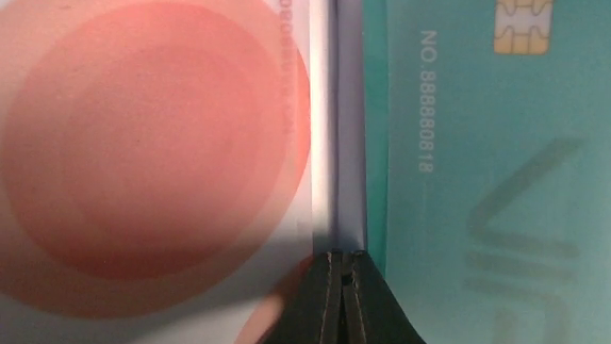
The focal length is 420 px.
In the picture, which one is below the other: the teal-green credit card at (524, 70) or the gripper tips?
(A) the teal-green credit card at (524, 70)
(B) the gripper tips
B
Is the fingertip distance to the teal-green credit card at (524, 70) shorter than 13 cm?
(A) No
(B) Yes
B
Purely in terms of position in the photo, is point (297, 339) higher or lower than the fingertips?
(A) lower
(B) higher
A
